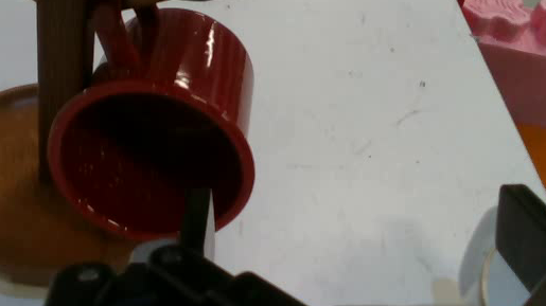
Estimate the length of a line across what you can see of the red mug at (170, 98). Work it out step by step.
Physical size ≈ 12.3 cm
Opposite edges: (126, 236), (198, 13)
Size in pixels = √((198 - 126)² + (236 - 13)²) = 234 px
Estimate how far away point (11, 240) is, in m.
0.347
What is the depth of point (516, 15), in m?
1.099
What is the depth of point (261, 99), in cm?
49.6
